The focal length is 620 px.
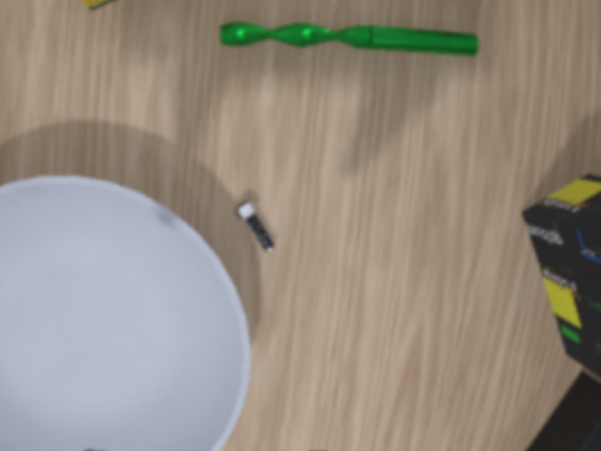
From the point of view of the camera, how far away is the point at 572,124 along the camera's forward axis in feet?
0.997

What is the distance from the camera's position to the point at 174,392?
0.280 metres

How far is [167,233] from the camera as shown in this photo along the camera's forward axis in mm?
253

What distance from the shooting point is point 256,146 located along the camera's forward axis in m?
0.279

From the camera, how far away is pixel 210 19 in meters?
0.266

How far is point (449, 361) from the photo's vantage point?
1.027 ft

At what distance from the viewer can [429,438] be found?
319 mm

